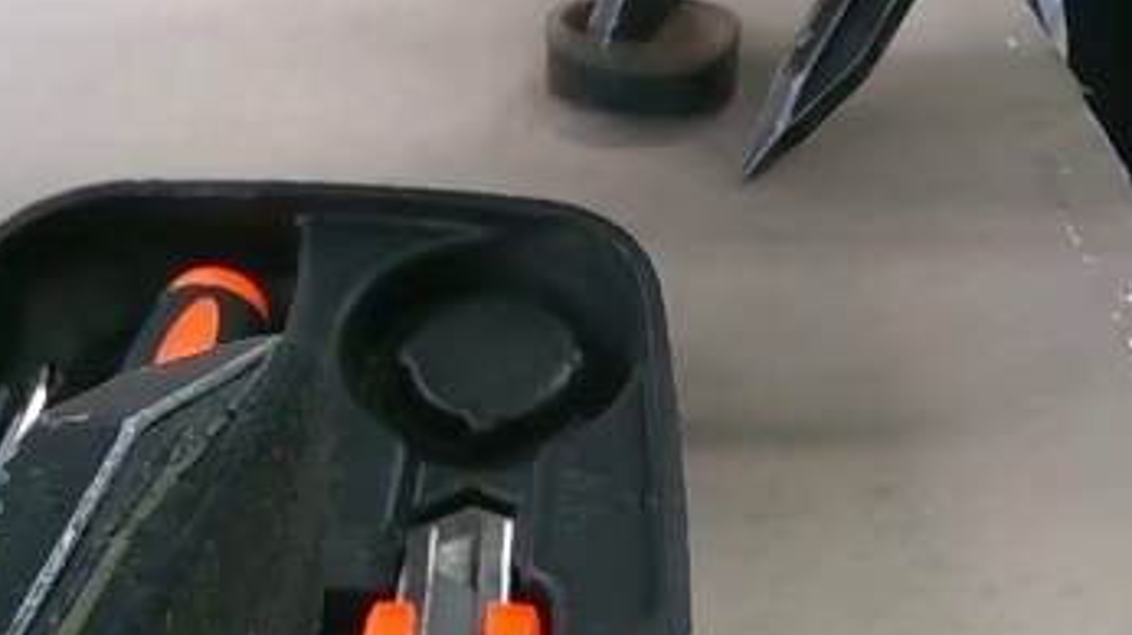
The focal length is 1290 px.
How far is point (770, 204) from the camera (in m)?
0.300
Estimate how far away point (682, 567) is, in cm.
20.4
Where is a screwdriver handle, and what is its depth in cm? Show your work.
Location: (214, 306)
Edge pixels: (140, 328), (262, 289)
Size in the image = √((262 - 140)² + (328 - 289)²) = 128 px
Actual size ≈ 2.4 cm
Depth = focal length × actual size / size in the image = 1290 × 2.4 / 128 = 24.2 cm
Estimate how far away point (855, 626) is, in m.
0.221
